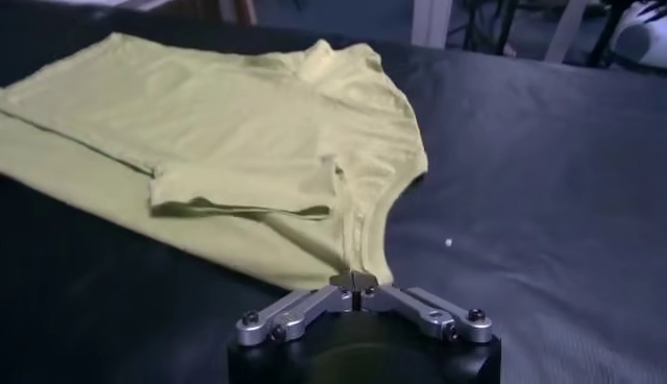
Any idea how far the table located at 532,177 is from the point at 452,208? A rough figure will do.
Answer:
9 cm
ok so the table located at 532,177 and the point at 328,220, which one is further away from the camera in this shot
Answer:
The table located at 532,177
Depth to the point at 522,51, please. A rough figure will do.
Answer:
230 cm
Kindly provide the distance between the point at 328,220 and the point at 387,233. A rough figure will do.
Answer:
5 cm
